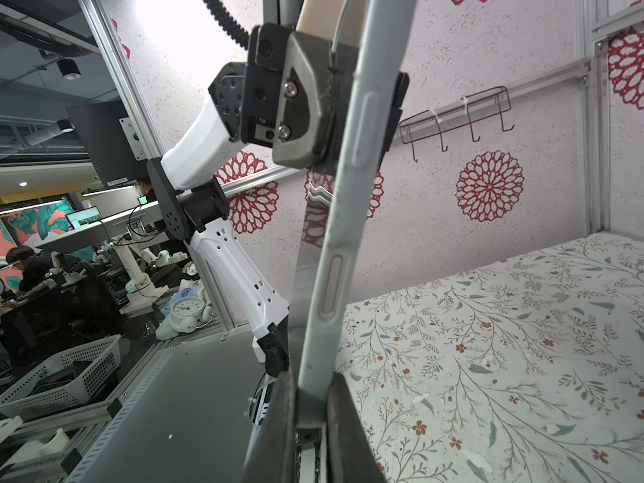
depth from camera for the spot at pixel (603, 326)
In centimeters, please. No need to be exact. 45
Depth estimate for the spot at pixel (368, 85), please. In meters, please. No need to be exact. 0.06
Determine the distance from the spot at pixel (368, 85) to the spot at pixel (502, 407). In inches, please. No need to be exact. 18
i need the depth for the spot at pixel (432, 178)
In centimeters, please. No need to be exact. 70
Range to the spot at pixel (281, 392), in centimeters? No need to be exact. 8
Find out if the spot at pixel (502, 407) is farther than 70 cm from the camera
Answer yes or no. No
